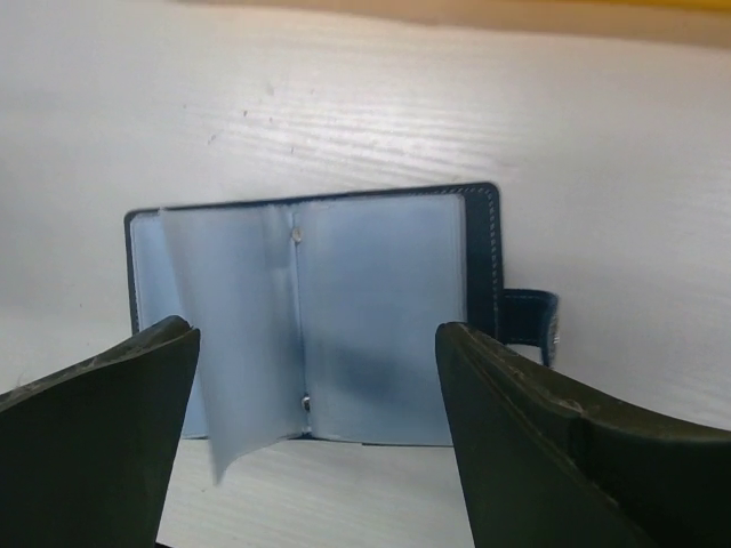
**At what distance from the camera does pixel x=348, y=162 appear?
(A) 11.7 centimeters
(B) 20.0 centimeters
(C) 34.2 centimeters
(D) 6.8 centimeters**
B

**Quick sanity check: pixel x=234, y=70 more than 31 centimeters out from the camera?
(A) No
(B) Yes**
A

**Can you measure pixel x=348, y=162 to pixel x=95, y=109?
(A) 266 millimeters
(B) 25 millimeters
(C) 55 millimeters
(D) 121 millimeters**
D

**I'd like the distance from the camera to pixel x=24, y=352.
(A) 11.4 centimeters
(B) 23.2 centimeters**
B

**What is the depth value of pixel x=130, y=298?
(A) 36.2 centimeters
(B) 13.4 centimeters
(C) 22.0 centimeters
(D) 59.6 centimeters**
C

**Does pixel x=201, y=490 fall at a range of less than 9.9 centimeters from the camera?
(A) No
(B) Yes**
A

